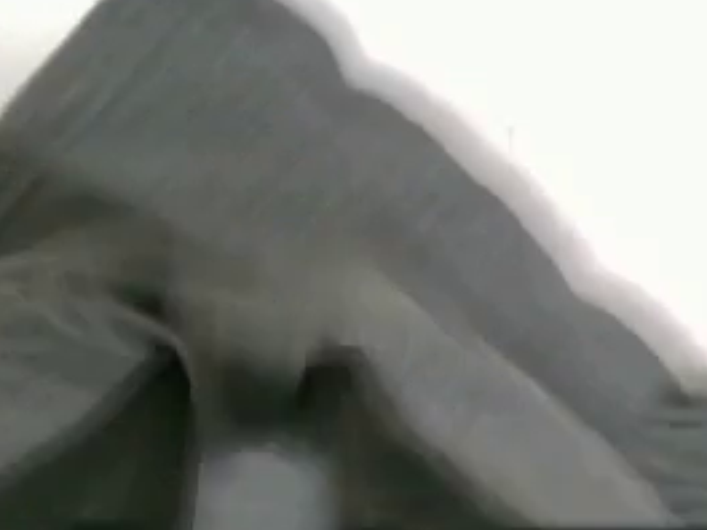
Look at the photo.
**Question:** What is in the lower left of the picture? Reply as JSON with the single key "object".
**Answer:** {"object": "folded fabric"}

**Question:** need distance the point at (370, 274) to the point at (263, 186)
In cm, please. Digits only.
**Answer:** 4.9

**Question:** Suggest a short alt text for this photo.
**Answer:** Blurry close-up of rumpled grey fabric

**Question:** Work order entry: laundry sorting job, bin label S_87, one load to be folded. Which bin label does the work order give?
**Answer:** The work order gives the bin label S_87.

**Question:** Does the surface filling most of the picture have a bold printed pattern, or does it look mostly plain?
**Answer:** It looks mostly plain, with only soft folds and faint streaks.

